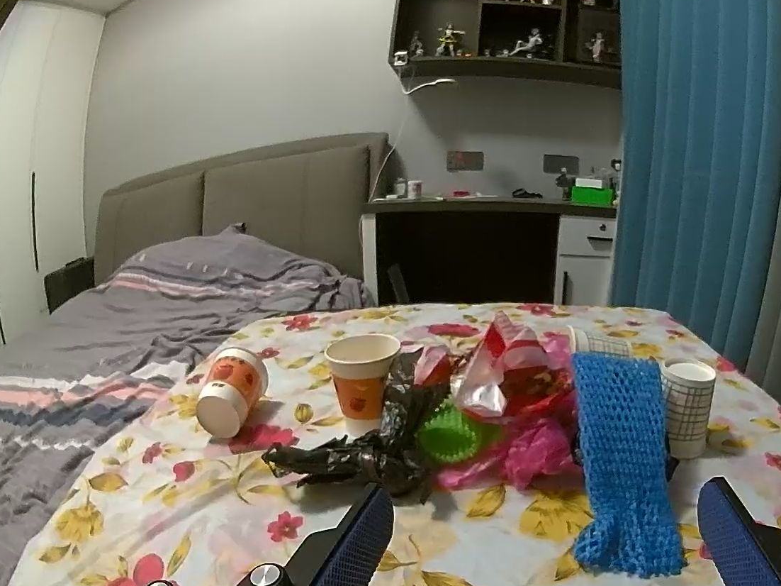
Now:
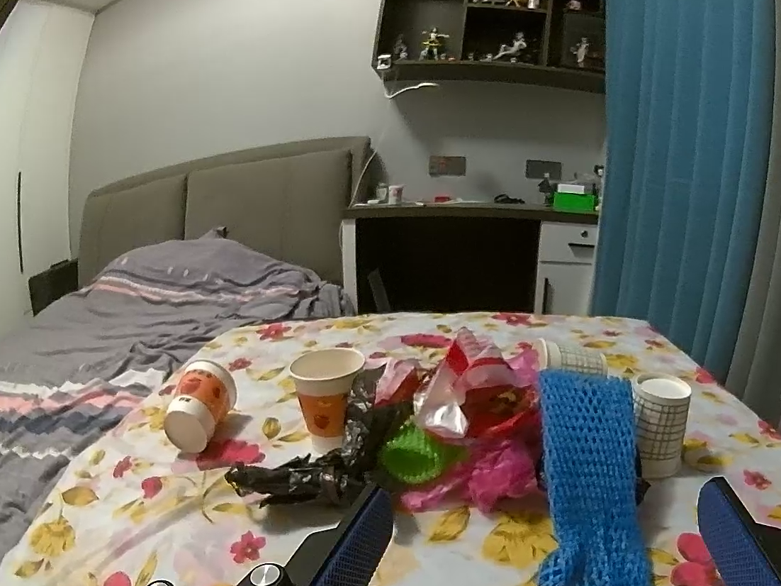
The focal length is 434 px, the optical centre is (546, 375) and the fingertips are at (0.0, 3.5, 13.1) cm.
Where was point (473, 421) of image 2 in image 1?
[511, 400]
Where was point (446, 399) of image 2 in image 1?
[483, 379]
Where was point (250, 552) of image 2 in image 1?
[288, 531]
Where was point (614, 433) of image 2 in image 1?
[645, 412]
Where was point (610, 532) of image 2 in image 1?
[643, 506]
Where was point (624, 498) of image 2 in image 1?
[656, 474]
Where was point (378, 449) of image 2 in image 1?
[415, 430]
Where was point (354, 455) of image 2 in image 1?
[392, 435]
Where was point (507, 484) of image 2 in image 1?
[543, 461]
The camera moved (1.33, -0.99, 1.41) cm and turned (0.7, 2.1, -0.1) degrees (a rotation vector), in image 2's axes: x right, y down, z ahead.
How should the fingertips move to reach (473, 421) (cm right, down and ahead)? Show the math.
Same point in image 1: (511, 400)
Lens distortion: small
Corrected for the turn = (511, 400) rotated by (-0.7, -2.1, 0.1) degrees = (495, 405)
Parallax in x = 495 - 473 = 22 px
Pixels from centre = 495 - 546 = -51 px
Depth = (focal length · move right - pixels from centre · move ahead) / parallax = (434 · 1.33 - (-51) · 1.41) / 22 = (577.22 - (-71.91)) / 22 = 649.13 / 22 = 29.5 cm
Right of the camera ≈ -5.1 cm
Down from the camera ≈ 3.2 cm
From the fingertips = (right, down, depth) - fingertips = (-5.1, 3.2, 29.5) - (0.0, 3.5, 13.1) = (-5.1, -0.3, 16.4) cm
Between the fingers? no
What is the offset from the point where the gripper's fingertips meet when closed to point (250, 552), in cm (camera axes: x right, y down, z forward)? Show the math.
Same point in image 1: (288, 531)
Lens distortion: too large to triangulate
Estimated depth ≈ 23.0 cm
Right of the camera ≈ -20.6 cm
Down from the camera ≈ 12.3 cm
From the fingertips = (right, down, depth) - fingertips = (-20.6, 12.3, 23.0) - (0.0, 3.5, 13.1) = (-20.6, 8.8, 9.9) cm
Between the fingers? no
